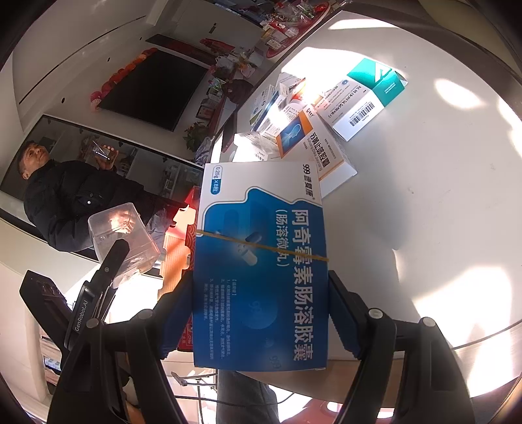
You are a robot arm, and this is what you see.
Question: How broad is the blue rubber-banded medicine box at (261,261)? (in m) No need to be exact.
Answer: 0.07 metres

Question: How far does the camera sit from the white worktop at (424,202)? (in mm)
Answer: 119 millimetres

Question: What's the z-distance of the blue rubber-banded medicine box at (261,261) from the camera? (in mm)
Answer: 104 millimetres

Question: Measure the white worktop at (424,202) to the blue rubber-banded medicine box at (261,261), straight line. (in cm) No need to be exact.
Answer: 13 centimetres

